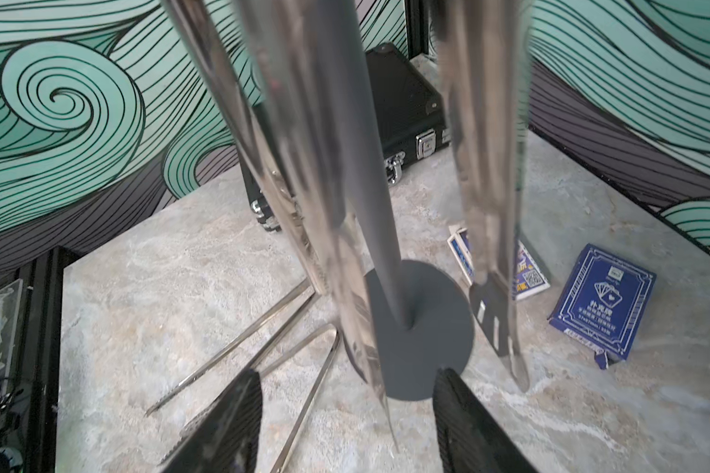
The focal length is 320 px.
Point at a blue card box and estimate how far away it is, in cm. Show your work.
Location: (602, 303)
Edge pixels: (585, 345), (626, 259)
Apparent size = √((626 - 585)² + (345 - 259)²) = 95 px
Real size ≈ 9.7 cm
Distance from the camera = focal length × real size / apparent size = 320 × 9.7 / 95 = 32.7 cm
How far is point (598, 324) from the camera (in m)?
0.30
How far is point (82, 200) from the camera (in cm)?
53.2
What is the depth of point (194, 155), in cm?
57.1
